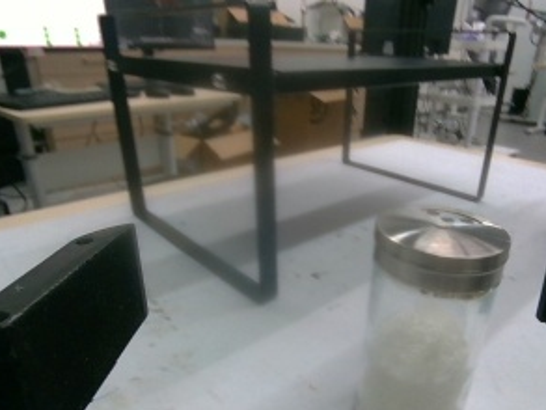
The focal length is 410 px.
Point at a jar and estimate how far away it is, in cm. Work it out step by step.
Location: (429, 327)
Edges: (367, 322), (484, 335)
Size in the image = sqrt((484 - 367)**2 + (335 - 322)**2) = 118 px
Real size ~ 4.4 cm
Depth = focal length * real size / size in the image = 410 * 4.4 / 118 = 15.3 cm
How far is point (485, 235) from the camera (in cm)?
14.8
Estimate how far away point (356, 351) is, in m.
0.24
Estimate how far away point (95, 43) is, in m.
1.45
